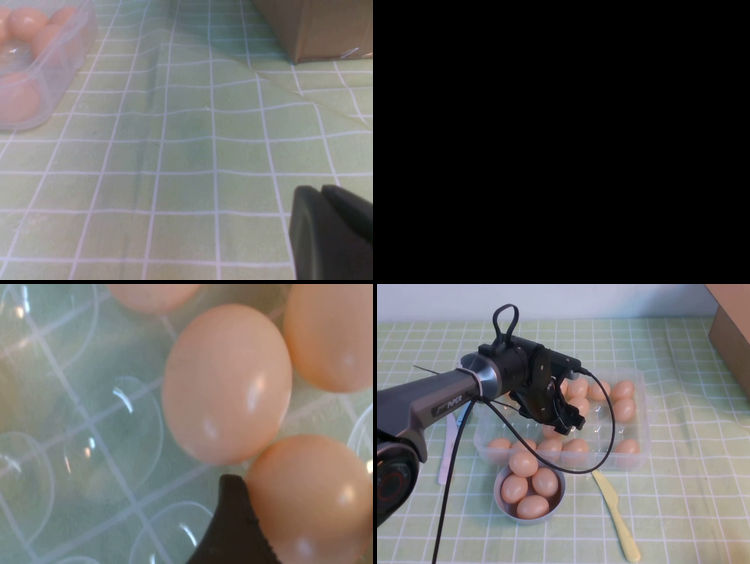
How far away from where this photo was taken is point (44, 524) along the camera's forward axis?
14.7cm

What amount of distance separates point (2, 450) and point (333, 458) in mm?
127

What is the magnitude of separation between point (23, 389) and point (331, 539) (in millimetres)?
127

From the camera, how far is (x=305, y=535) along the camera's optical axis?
0.341 feet

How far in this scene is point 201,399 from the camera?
0.107 metres

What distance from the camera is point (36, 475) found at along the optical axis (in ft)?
0.483

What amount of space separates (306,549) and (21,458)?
11.4 cm

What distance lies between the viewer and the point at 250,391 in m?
0.104

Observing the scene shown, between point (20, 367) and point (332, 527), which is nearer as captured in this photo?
point (332, 527)

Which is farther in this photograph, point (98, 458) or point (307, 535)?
point (98, 458)

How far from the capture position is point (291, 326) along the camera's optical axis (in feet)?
0.382

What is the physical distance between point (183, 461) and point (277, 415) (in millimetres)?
50

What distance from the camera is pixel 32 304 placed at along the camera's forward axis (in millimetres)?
147

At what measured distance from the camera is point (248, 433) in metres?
0.107

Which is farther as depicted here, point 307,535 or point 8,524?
point 8,524

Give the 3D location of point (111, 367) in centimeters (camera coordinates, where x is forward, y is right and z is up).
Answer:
(14.6, -3.1, 2.5)

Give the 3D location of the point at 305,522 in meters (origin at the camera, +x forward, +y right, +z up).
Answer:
(0.104, 0.034, -0.028)

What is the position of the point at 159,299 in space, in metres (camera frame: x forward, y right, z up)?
(0.123, -0.010, 0.044)

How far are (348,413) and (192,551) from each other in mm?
84

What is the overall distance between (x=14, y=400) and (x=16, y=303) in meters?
0.040

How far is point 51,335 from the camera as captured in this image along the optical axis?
0.147 metres
